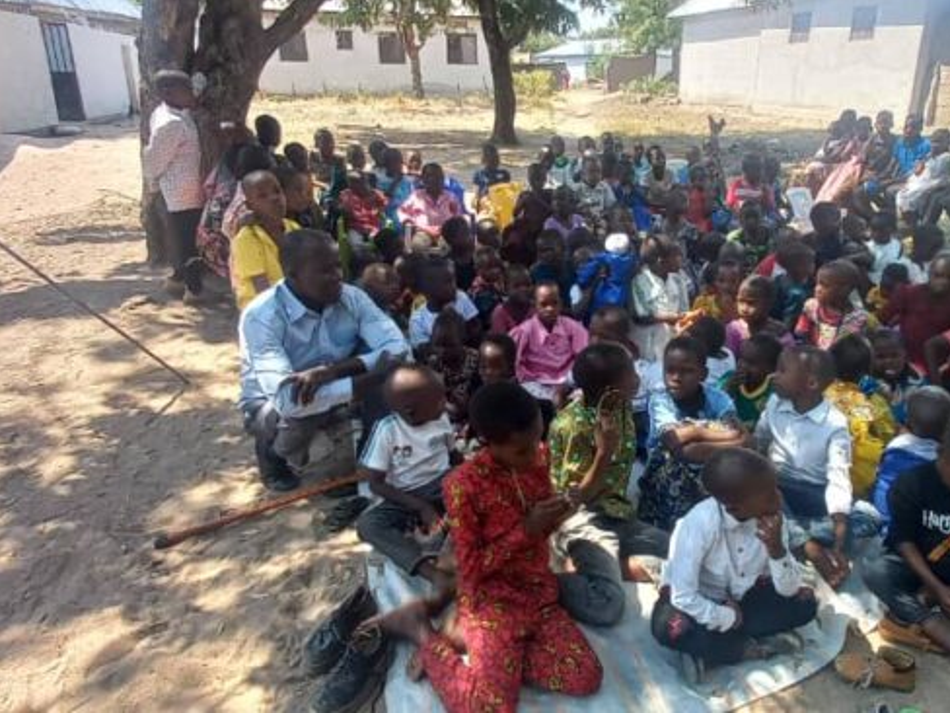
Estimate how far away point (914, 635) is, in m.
2.414
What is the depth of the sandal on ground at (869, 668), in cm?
226.4
